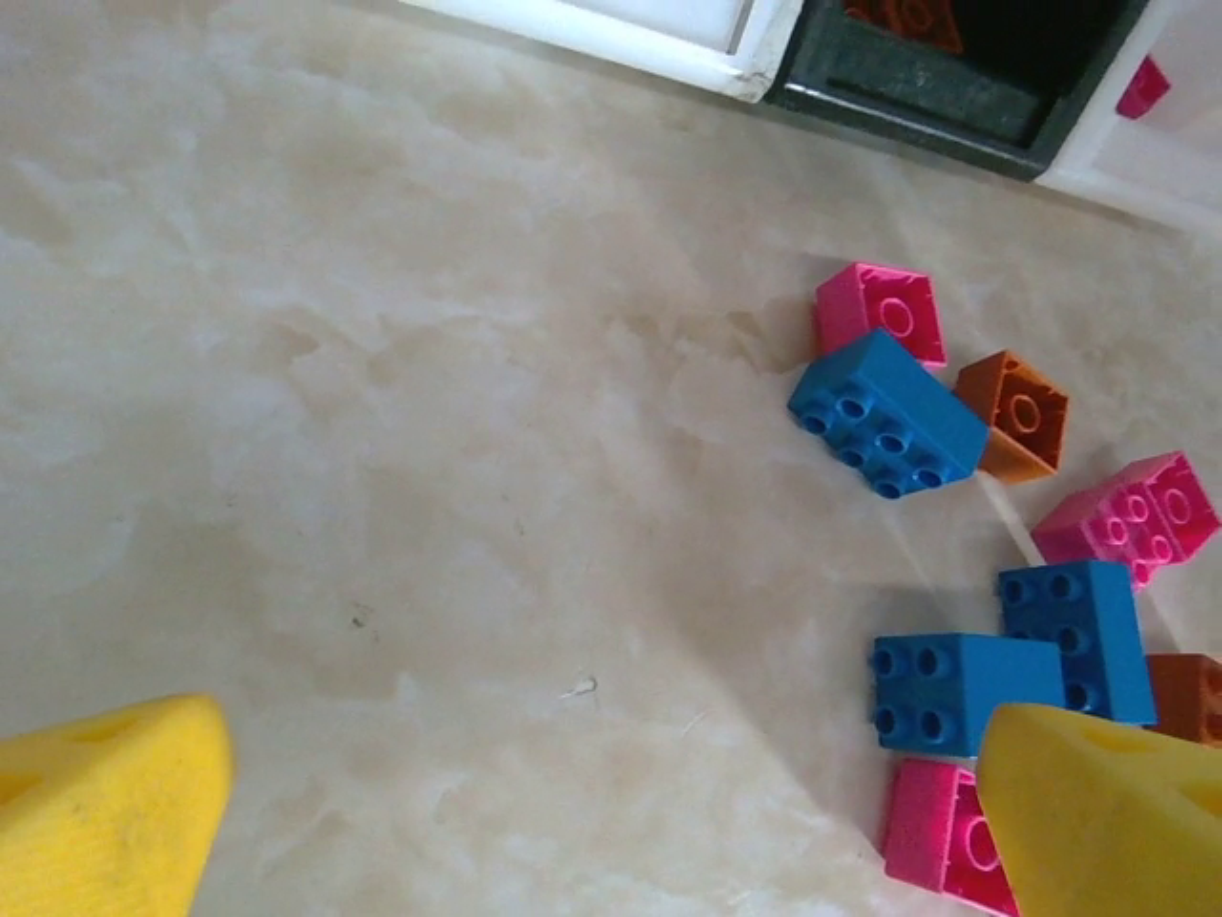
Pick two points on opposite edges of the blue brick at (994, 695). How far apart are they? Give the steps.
Physical size ~ 4.9 cm
Opposite edges: (875, 695), (1062, 695)
Apparent size = 1062 - 875 = 187 px
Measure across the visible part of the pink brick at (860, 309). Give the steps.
Physical size ~ 3.8 cm
Opposite edges: (816, 303), (937, 321)
Apparent size = sqrt((937 - 816)**2 + (321 - 303)**2) = 122 px
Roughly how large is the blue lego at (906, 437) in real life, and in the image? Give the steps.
Physical size ~ 5.2 cm
Opposite edges: (823, 359), (953, 481)
Apparent size = sqrt((953 - 823)**2 + (481 - 359)**2) = 178 px
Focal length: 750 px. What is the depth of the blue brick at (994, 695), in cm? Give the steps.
Distance = focal length * physical size / apparent size = 750 * 4.9 / 187 = 19.7 cm
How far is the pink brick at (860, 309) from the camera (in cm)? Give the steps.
Distance = focal length * physical size / apparent size = 750 * 3.8 / 122 = 23.4 cm
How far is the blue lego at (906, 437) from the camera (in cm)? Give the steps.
Distance = focal length * physical size / apparent size = 750 * 5.2 / 178 = 21.9 cm
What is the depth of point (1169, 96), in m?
0.337
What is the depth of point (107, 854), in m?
0.072
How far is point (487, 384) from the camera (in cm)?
19.6
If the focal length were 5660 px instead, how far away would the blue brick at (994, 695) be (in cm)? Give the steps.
Distance = focal length * physical size / apparent size = 5660 * 4.9 / 187 = 148.3 cm
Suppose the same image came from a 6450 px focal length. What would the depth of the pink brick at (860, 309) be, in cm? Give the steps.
Distance = focal length * physical size / apparent size = 6450 * 3.8 / 122 = 200.9 cm
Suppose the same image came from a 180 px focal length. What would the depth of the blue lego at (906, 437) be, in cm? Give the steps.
Distance = focal length * physical size / apparent size = 180 * 5.2 / 178 = 5.3 cm
